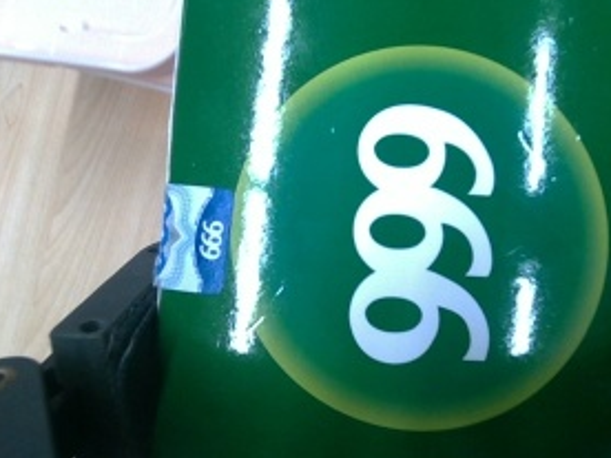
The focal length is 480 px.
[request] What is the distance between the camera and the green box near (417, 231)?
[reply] Roughly 7.3 centimeters
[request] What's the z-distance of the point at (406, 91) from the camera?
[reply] Roughly 7.4 centimeters
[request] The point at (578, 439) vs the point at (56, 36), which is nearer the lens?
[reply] The point at (578, 439)
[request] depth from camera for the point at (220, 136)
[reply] Roughly 7.6 centimeters
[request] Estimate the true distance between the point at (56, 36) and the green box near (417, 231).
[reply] Roughly 23.6 centimeters
